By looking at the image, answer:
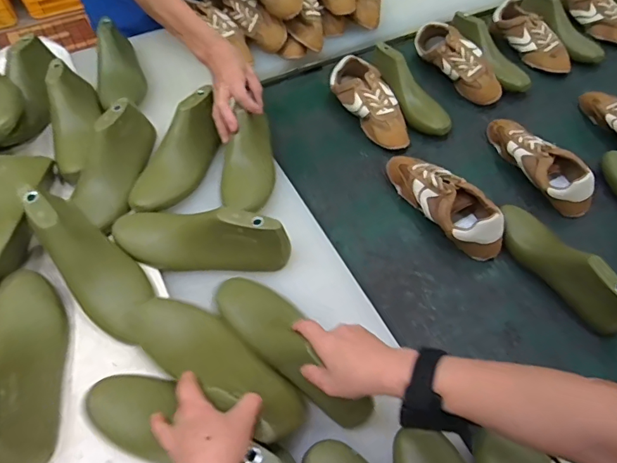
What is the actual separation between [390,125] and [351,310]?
1.238ft

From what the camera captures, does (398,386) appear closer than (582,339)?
Yes

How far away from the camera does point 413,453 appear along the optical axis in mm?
497

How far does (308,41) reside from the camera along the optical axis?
95.9 cm

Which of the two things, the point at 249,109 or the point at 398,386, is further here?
the point at 249,109

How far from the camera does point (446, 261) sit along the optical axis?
71.0 cm

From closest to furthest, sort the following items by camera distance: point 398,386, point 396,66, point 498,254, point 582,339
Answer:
point 398,386 → point 582,339 → point 498,254 → point 396,66

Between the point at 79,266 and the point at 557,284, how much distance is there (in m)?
0.67

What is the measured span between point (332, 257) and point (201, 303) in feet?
0.63

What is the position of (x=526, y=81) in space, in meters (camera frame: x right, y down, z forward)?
(0.470, -0.323, 0.943)

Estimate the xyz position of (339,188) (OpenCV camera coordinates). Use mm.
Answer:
(57, -76, 813)

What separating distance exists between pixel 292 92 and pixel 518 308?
0.64m

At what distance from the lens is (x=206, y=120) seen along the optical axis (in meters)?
0.78

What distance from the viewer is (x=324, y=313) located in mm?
681

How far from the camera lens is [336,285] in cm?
68.0

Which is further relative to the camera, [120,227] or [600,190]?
[600,190]

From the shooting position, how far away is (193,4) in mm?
977

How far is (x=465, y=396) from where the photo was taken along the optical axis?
15.15 inches

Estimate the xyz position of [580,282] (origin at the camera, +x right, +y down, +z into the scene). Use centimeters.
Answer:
(40.3, 7.5, 64.4)

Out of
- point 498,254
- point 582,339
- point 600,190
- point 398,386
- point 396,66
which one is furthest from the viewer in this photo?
point 396,66

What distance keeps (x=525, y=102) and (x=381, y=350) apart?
0.73 m

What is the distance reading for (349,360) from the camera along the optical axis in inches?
18.09

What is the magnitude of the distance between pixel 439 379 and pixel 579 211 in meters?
0.51
